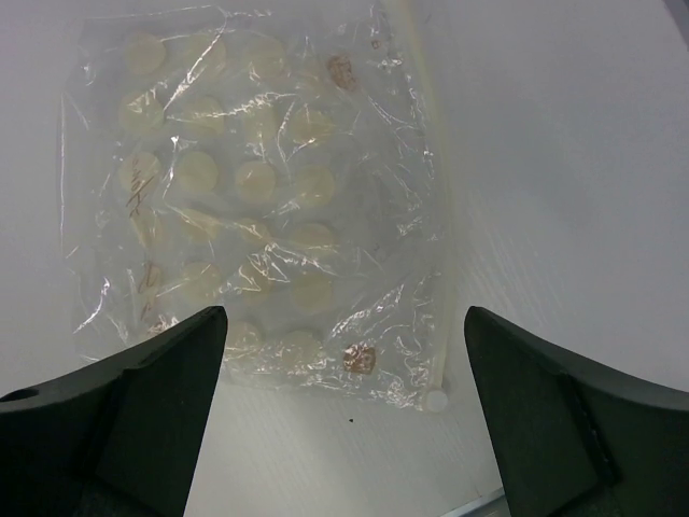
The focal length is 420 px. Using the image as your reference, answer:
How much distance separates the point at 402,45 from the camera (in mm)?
281

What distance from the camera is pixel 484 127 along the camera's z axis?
28.0 centimetres

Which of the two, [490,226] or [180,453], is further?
[490,226]

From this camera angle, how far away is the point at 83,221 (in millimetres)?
299

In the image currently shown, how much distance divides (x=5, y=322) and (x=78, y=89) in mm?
177

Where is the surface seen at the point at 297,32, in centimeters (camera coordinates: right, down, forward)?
(-3.5, -15.6, 28.4)

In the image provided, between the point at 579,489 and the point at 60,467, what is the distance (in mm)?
89

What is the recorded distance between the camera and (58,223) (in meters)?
0.300

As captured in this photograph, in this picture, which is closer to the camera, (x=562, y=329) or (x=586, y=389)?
(x=586, y=389)

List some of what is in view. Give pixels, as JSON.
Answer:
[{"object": "clear crinkly bag", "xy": [248, 194]}]

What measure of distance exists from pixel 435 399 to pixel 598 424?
22.8 cm

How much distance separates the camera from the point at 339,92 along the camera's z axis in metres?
0.284

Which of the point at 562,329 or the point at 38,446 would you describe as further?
the point at 562,329

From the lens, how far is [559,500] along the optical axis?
0.085m

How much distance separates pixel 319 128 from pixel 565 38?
0.173m

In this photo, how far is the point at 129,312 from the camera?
0.299 m

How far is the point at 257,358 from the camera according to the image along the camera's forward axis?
295mm

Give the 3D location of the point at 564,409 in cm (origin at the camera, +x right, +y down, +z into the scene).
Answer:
(4.3, 2.9, 8.3)
